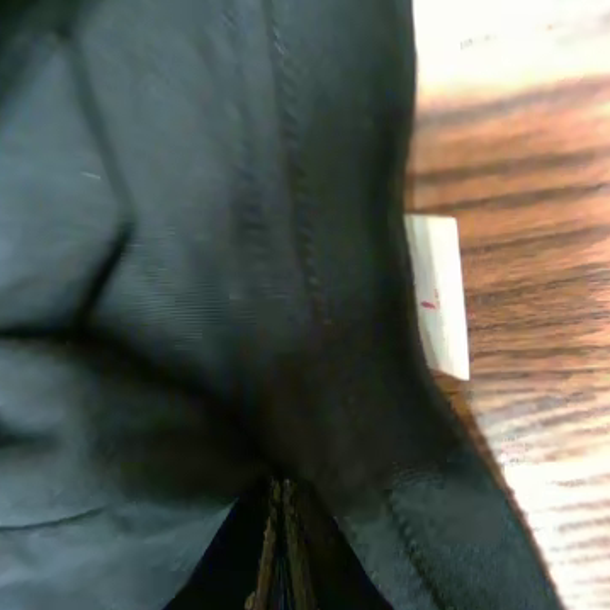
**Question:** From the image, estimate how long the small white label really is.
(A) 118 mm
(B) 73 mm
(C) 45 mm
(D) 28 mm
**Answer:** D

